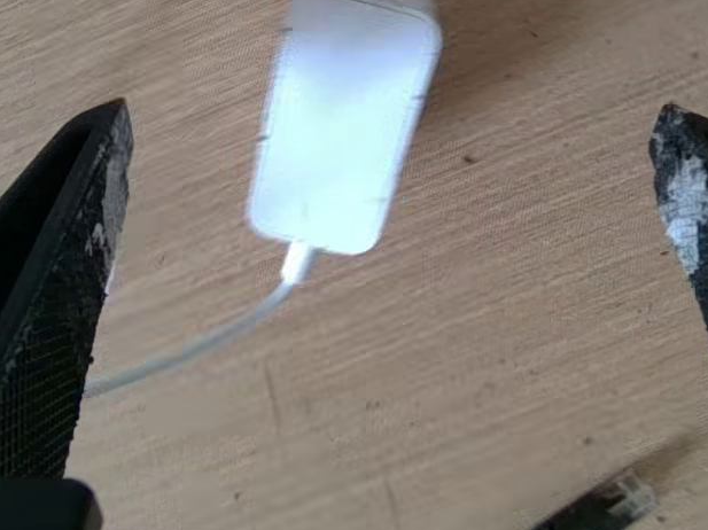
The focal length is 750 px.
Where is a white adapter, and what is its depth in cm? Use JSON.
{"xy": [362, 33], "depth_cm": 13.7}
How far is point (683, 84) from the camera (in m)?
0.20
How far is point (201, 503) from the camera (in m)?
0.23
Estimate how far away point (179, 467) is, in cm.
22.5
